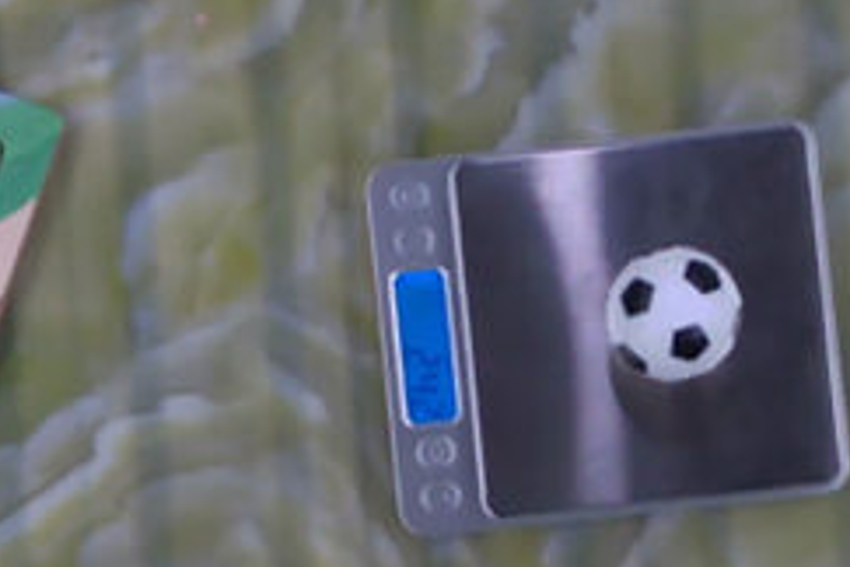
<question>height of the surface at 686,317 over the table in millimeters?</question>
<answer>51 millimeters</answer>
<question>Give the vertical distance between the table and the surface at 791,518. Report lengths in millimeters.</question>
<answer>0 millimeters</answer>
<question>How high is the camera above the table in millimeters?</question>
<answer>463 millimeters</answer>
